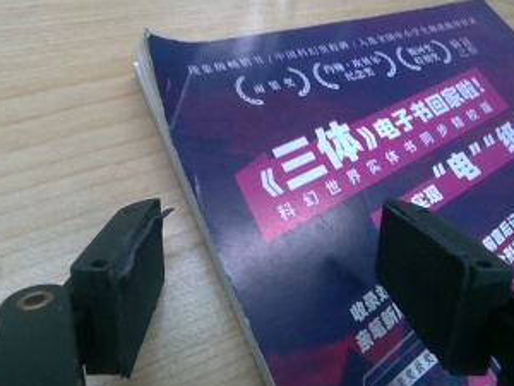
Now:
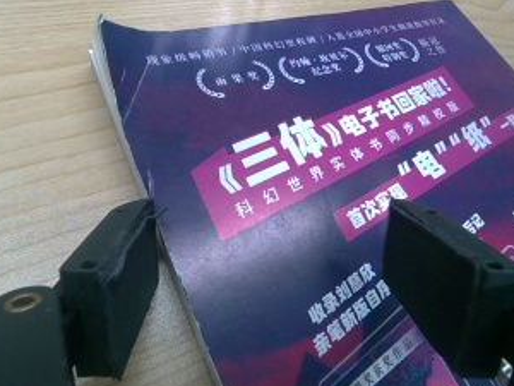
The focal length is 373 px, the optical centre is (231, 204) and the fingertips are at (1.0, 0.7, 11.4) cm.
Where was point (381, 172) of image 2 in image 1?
[416, 174]
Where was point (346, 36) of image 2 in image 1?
[378, 40]
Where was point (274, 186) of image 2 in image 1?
[314, 189]
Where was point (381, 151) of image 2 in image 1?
[415, 154]
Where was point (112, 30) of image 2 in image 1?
[156, 42]
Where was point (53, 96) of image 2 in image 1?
[102, 107]
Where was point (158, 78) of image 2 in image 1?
[200, 87]
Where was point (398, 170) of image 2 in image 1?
[433, 172]
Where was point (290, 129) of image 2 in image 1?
[326, 134]
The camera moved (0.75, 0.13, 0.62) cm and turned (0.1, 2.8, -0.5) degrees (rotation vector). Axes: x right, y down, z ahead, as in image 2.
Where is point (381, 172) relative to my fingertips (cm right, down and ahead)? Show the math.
In image 1: (416, 174)
Lens distortion: small
Without the rotation = (416, 174) rotated by (-0.1, -2.8, 0.5) degrees = (394, 177)
Parallax in x = 394 - 381 = 13 px
Pixels from centre = 394 - 231 = 163 px
Depth = (focal length * move right - pixels from centre * move ahead) / parallax = (373 * 0.75 - 163 * 0.62) / 13 = (279.75 - 101.06) / 13 = 178.69 / 13 = 13.7 cm
Right of the camera = (x - centre x) * depth / focal length = (381 - 231) * 13.7 / 373 = 5.5 cm
Down from the camera = (y - centre y) * depth / focal length = (172 - 204) * 13.7 / 373 = -1.2 cm
Offset = (right, down, depth) - fingertips = (5.5, -1.2, 13.7) - (1.0, 0.7, 11.4) = (4.5, -1.9, 2.3) cm
Between the fingers? no
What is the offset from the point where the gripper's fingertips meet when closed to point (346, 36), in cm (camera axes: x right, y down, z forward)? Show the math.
In image 1: (378, 40)
Lens distortion: small
Without the rotation = (378, 40) rotated by (-0.1, -2.8, 0.5) degrees = (359, 45)
Parallax in x = 359 - 346 = 13 px
Pixels from centre = 359 - 231 = 128 px
Depth = (focal length * move right - pixels from centre * move ahead) / parallax = (373 * 0.75 - 128 * 0.62) / 13 = (279.75 - 79.36) / 13 = 200.39 / 13 = 15.4 cm
Right of the camera = (x - centre x) * depth / focal length = (346 - 231) * 15.4 / 373 = 4.7 cm
Down from the camera = (y - centre y) * depth / focal length = (36 - 204) * 15.4 / 373 = -6.9 cm
Offset = (right, down, depth) - fingertips = (4.7, -6.9, 15.4) - (1.0, 0.7, 11.4) = (3.7, -7.6, 4.0) cm
Between the fingers? no
